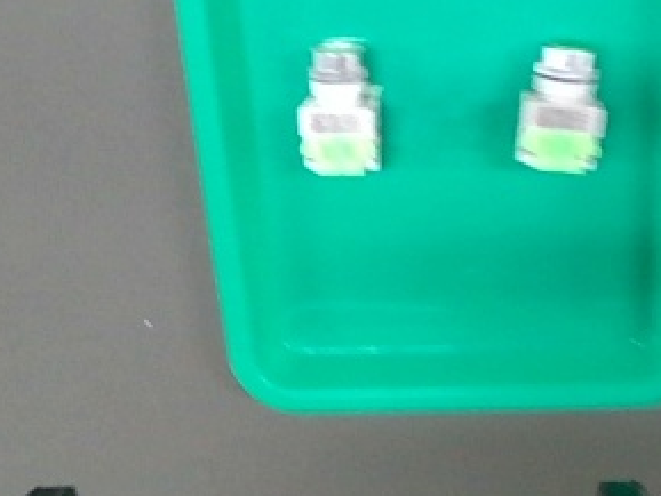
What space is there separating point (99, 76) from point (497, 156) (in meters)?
0.219

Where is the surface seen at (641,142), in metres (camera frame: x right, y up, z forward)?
(0.164, 0.056, 0.454)

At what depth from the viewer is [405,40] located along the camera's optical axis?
1.485 feet

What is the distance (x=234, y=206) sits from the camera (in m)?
0.476

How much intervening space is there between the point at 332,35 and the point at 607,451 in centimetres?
29.4

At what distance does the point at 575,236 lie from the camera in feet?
1.569

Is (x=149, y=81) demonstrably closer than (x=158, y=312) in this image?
Yes

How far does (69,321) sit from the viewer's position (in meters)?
0.548

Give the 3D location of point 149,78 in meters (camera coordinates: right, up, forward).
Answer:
(-0.096, 0.092, 0.483)

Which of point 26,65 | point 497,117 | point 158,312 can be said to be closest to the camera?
point 497,117

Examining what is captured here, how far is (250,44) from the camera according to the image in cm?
46.6

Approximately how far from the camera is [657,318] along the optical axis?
1.577ft

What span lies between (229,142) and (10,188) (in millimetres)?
143

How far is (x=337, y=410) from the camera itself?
51.2 centimetres

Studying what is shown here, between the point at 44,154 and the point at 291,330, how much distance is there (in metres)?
0.171

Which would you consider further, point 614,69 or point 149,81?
point 149,81

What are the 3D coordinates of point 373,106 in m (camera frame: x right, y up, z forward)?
(0.023, 0.073, 0.453)

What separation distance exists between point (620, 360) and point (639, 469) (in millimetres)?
84

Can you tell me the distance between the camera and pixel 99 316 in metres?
0.543

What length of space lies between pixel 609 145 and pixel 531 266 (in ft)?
0.263

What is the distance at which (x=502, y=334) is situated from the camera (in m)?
0.507

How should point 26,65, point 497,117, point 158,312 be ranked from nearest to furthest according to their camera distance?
point 497,117 → point 26,65 → point 158,312

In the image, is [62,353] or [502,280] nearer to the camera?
[502,280]
